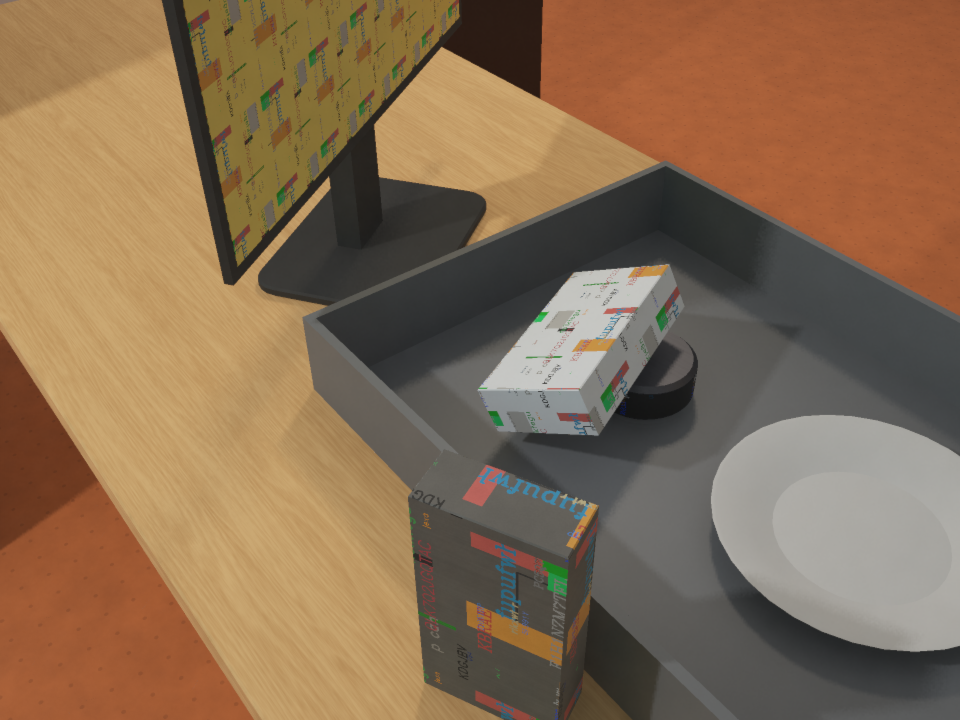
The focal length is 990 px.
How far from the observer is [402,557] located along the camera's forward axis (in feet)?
2.26

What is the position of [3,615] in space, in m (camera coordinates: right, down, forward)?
(-0.664, 0.356, 1.384)

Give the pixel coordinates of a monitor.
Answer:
[298, 125]

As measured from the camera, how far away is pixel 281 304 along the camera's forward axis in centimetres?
91.5

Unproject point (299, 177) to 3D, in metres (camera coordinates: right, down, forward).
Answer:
(-0.143, -0.144, 0.787)

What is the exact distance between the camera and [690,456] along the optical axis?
755 millimetres

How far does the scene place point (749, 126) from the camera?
8.108 ft

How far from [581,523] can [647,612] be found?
0.19 meters

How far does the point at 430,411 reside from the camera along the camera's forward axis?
79.7cm

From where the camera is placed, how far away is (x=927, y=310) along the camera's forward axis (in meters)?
0.78

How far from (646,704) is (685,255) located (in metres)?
0.50

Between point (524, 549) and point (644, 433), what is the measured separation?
312 mm

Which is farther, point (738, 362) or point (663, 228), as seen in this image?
point (663, 228)

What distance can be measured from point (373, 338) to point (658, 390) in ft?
0.78

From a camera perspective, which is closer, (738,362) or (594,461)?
(594,461)

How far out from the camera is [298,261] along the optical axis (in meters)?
0.95

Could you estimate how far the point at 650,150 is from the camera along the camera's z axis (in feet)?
7.82

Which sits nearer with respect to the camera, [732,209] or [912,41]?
[732,209]
